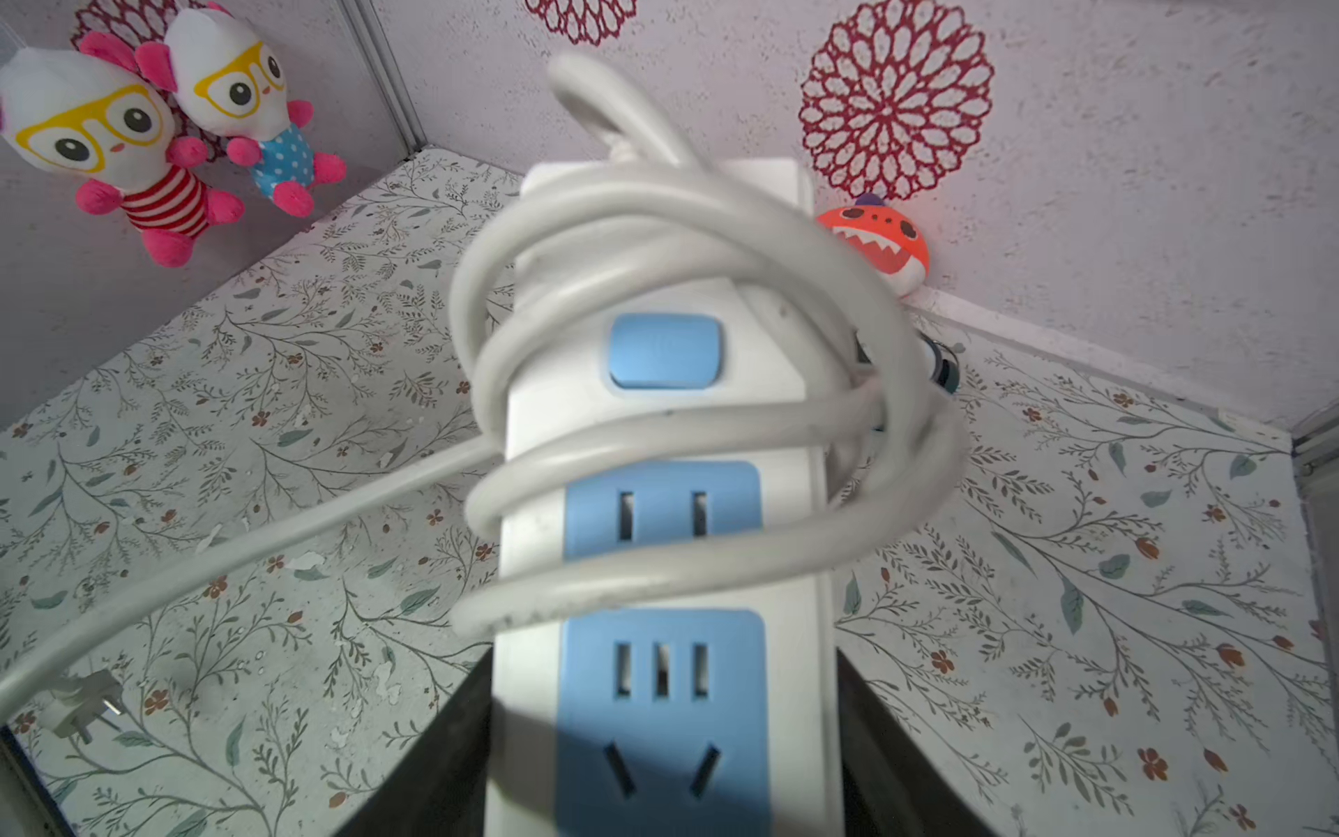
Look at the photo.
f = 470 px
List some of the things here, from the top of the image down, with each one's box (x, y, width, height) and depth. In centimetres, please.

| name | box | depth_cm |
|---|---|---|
| plush toy with glasses | [135, 3, 211, 215] | 51.8 |
| orange shark toy | [817, 194, 113, 103] | 46.3 |

